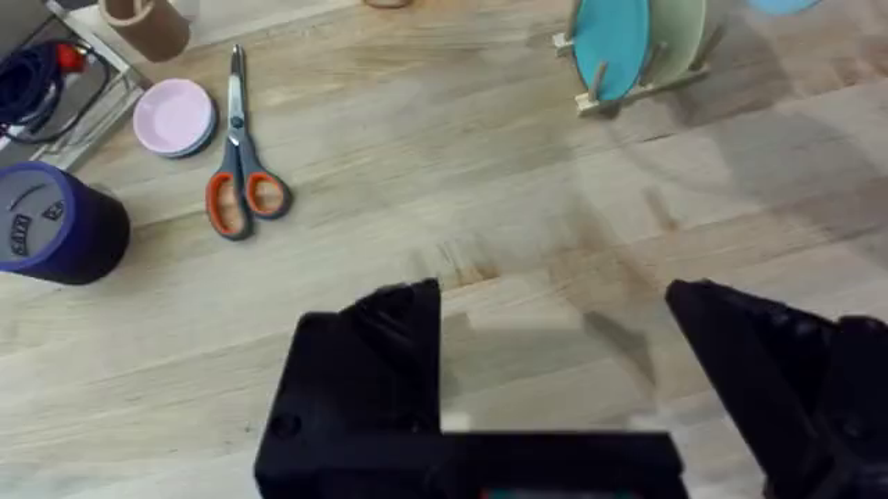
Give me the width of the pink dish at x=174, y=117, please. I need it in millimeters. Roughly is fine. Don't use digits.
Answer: seventy-nine millimetres
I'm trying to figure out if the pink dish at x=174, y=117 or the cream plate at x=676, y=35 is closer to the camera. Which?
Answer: the cream plate
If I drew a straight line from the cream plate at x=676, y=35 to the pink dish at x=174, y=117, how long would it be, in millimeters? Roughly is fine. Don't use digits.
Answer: four hundred seventy-one millimetres
